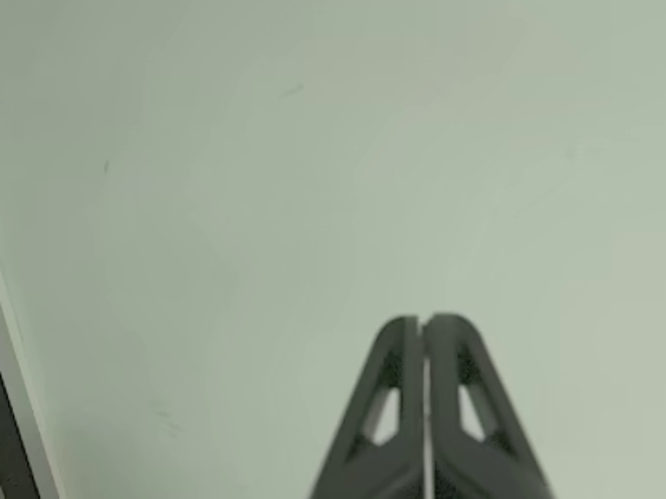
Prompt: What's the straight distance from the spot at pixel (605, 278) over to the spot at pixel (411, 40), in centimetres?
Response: 28.5 cm.

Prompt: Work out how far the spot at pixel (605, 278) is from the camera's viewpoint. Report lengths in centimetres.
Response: 71.6 cm.

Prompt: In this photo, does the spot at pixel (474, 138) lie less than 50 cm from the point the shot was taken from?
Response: No.

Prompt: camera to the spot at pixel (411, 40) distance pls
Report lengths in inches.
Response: 25.3 in.

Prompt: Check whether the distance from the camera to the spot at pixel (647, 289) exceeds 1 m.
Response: No.

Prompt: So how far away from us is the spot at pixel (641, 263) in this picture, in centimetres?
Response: 70.3 cm.

